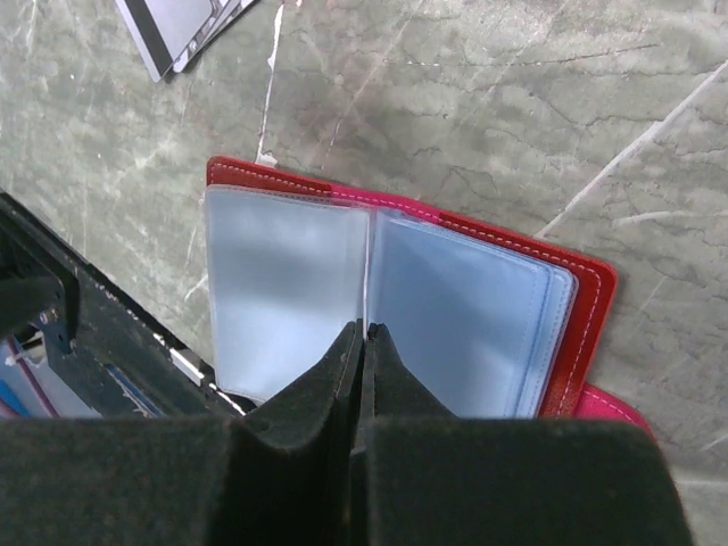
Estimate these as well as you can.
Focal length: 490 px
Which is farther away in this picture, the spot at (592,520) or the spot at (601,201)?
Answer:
the spot at (601,201)
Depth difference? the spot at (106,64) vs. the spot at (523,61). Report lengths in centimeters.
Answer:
12.1 centimetres
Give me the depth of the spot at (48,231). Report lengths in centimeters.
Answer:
36.7 centimetres
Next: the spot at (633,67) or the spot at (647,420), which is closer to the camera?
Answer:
the spot at (633,67)
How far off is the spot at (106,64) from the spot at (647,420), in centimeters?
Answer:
29.0 centimetres
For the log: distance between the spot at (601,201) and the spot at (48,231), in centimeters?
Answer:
37.6 centimetres
